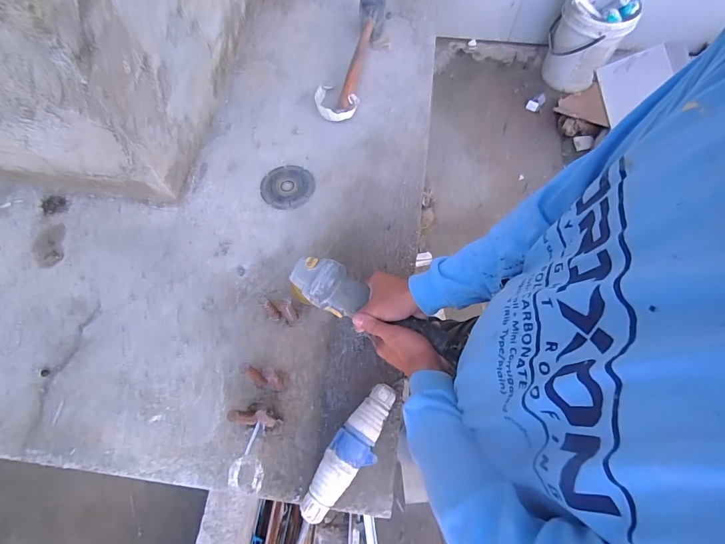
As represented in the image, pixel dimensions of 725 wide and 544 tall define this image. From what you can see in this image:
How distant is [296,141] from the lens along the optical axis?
2.609 ft

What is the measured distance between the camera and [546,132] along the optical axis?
1695mm

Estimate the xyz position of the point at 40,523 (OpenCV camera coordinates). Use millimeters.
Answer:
(-1039, 813, 1223)

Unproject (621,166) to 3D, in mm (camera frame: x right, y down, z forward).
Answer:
(178, -72, 260)

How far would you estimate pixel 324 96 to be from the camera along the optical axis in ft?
2.67

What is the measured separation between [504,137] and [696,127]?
1.67m

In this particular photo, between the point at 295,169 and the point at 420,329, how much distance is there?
17.01 inches

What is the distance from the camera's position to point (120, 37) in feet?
1.73

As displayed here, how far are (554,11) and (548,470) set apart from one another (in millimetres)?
2164

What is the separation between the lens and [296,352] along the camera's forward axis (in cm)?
61.9

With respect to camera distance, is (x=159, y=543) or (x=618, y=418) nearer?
(x=618, y=418)

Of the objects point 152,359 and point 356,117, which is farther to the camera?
point 356,117

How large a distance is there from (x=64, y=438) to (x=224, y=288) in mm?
314

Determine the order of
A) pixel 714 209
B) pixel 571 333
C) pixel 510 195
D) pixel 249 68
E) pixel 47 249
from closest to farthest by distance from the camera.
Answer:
pixel 714 209 → pixel 571 333 → pixel 47 249 → pixel 249 68 → pixel 510 195

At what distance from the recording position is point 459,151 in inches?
66.64

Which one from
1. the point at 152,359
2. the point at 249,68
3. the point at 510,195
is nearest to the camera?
the point at 152,359

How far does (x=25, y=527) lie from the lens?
47.14 inches

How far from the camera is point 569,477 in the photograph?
0.681 ft

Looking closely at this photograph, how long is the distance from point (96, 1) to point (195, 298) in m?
0.43

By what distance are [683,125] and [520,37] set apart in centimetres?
204.3

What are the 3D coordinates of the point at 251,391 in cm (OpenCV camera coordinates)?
(-17.5, 18.8, 59.6)

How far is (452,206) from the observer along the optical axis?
5.168ft

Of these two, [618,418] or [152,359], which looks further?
[152,359]
